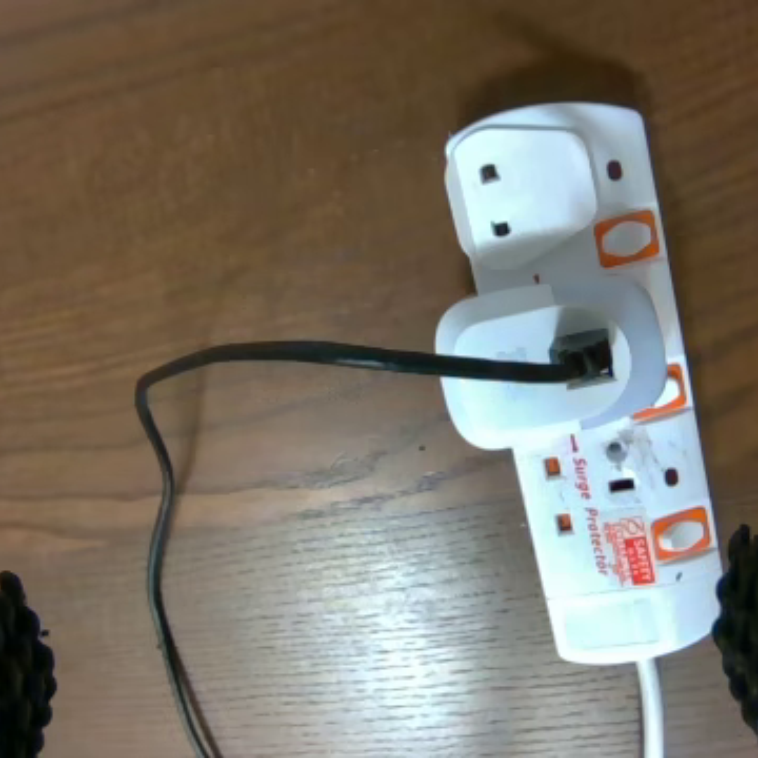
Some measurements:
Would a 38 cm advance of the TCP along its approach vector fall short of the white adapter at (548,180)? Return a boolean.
False

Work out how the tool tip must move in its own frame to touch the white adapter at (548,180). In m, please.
Right: 0.062 m / up: 0.037 m / forward: 0.159 m

